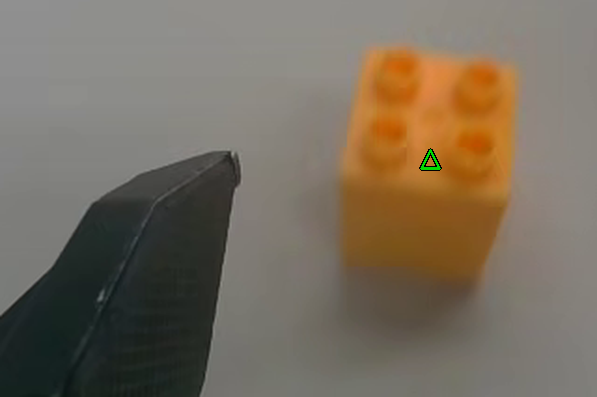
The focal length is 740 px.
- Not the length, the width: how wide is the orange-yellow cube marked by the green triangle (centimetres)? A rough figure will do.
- ~3 centimetres.
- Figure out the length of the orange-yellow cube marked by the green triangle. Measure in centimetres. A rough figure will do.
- ~4 centimetres.
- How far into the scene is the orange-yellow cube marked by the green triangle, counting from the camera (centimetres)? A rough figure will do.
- ~13 centimetres.
